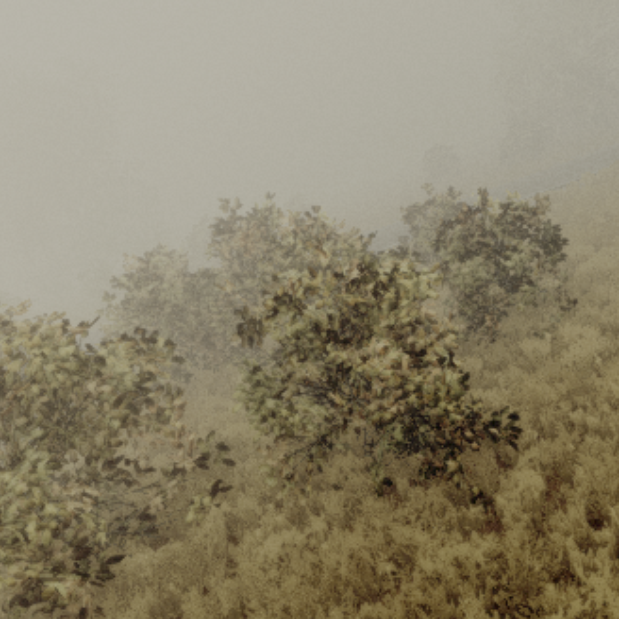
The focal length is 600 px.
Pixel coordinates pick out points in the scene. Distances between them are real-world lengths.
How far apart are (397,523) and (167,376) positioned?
3.68 m

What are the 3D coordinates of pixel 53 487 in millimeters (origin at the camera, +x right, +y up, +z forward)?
(-2601, -1834, 6472)

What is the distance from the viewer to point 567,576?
508cm

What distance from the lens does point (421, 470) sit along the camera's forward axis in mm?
6296

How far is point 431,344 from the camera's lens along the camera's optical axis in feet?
21.2

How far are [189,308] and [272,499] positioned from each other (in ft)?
20.3

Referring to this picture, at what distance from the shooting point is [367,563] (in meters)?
5.68

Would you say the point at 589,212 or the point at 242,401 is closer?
the point at 242,401

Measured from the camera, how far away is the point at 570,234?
46.6 feet

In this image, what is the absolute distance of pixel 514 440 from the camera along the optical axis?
6755mm

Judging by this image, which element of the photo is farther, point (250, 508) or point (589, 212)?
point (589, 212)

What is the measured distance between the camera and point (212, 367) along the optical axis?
14.4m

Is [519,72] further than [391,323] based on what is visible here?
Yes

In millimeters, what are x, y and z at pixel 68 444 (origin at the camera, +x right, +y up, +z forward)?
(-2728, -1547, 7195)

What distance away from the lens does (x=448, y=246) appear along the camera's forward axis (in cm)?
995

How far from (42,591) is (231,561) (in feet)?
6.53

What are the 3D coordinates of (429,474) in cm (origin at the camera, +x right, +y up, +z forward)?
(127, -172, 624)

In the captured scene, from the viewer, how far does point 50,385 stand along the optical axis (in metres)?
6.47

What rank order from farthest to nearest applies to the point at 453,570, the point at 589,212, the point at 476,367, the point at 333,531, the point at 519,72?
the point at 519,72
the point at 589,212
the point at 476,367
the point at 333,531
the point at 453,570

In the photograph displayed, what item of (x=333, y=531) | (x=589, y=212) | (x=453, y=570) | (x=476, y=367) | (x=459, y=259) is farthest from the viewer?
(x=589, y=212)

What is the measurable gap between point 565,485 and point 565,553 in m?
0.78
